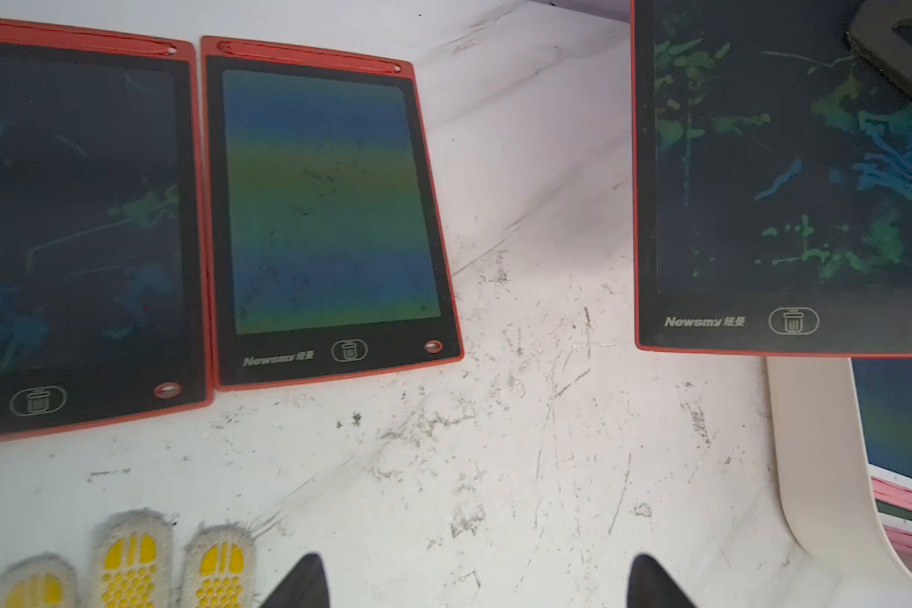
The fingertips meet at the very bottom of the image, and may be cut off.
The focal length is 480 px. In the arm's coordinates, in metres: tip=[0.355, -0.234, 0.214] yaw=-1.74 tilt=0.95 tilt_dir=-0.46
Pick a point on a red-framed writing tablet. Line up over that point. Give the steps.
Red-framed writing tablet: at (807, 123)
Spot straight below the gripper: (359, 556)
Error right in the picture ≈ 0.167 m
Error up in the picture ≈ 0.175 m
Picture right, in the arm's axes = (cos(yaw), sin(yaw)) = (cos(-1.74), sin(-1.74)) = (-0.168, -0.986)
Picture up, in the arm's axes = (-sin(yaw), cos(yaw)) = (0.986, -0.168)
Move = error right * picture right + error up * picture up = 0.167 * (-0.168, -0.986) + 0.175 * (0.986, -0.168) = (0.144, -0.194) m
Target = tip + move = (0.355, -0.234) + (0.144, -0.194) = (0.499, -0.428) m
Distance to move = sqrt(0.144^2 + (-0.194)^2) = 0.242 m
Already lined up (within 0.02 m)? 0.242 >= 0.02, so no
